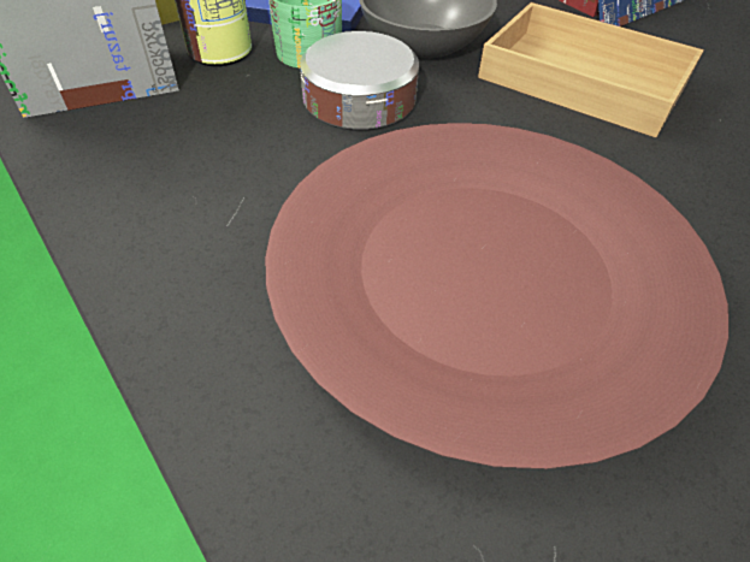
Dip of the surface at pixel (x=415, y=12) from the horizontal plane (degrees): 43
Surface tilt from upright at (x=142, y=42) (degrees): 0
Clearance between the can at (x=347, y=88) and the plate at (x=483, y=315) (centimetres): 2.5
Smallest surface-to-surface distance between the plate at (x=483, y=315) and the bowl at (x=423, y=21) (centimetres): 9.1
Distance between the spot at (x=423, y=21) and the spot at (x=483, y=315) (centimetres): 32.7
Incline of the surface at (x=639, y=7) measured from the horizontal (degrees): 62
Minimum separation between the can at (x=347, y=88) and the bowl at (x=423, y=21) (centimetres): 0.9
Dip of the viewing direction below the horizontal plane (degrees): 49
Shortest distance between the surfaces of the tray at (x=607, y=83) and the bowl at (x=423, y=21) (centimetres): 1.1
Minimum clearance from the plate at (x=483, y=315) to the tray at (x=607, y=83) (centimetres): 6.9
